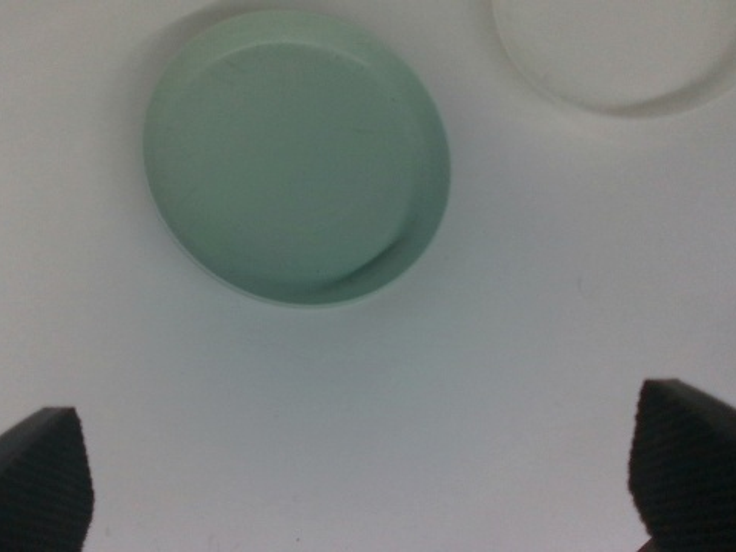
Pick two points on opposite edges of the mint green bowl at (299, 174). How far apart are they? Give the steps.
Actual size: about 19.0 cm
Opposite edges: (144, 157), (448, 157)
Size in the image = 448 - 144 = 304 px
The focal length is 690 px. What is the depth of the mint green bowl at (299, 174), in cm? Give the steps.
Distance = focal length * actual size / size in the image = 690 * 19.0 / 304 = 43.1 cm
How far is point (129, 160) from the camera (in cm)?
40.6
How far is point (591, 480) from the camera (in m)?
0.422
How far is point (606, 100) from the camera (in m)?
0.496
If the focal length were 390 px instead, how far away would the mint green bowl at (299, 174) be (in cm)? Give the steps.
Distance = focal length * actual size / size in the image = 390 * 19.0 / 304 = 24.4 cm
